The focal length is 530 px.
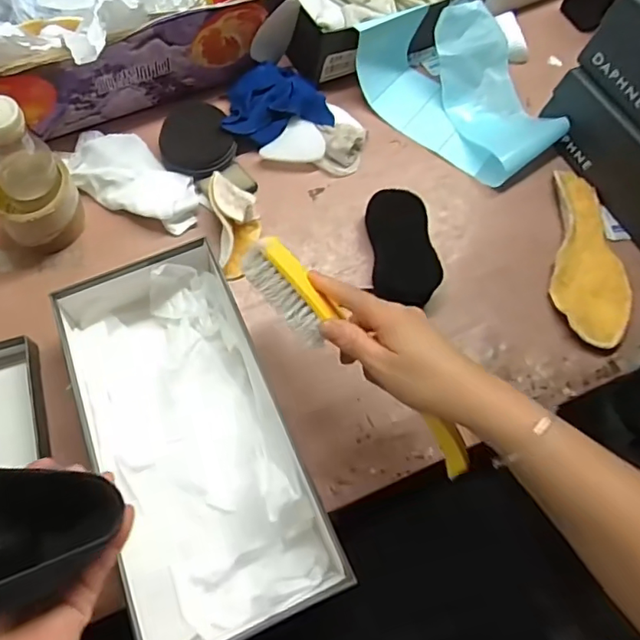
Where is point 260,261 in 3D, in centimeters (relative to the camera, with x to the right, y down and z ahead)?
(-5.1, -5.0, 44.0)

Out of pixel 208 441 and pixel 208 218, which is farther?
pixel 208 218

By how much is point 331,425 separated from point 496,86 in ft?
1.542

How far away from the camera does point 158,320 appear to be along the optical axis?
535 mm

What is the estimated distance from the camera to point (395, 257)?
1.907ft

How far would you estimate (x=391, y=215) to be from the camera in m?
0.589

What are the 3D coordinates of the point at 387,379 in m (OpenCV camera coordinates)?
(0.044, 0.039, 0.414)

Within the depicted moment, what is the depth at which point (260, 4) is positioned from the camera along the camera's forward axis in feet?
1.773

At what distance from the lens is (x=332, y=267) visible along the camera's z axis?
0.587m

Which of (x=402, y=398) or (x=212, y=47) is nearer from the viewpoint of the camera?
(x=402, y=398)

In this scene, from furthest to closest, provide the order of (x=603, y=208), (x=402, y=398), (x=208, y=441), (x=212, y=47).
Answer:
(x=603, y=208)
(x=212, y=47)
(x=208, y=441)
(x=402, y=398)

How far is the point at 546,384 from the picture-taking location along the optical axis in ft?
1.914

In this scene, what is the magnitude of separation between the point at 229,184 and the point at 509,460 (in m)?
0.370

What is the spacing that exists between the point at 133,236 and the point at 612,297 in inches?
19.69

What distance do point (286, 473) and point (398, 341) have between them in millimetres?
143

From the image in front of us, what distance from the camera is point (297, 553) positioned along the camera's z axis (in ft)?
1.569

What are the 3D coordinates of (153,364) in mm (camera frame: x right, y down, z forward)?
(-163, 42, 511)

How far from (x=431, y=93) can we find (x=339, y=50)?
0.467ft

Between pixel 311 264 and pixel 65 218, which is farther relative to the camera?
pixel 311 264

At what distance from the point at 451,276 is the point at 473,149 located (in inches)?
6.68

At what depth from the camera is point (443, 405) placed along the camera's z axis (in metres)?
0.406

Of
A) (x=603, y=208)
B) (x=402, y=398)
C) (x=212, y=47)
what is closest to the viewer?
(x=402, y=398)

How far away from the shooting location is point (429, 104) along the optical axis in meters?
0.676
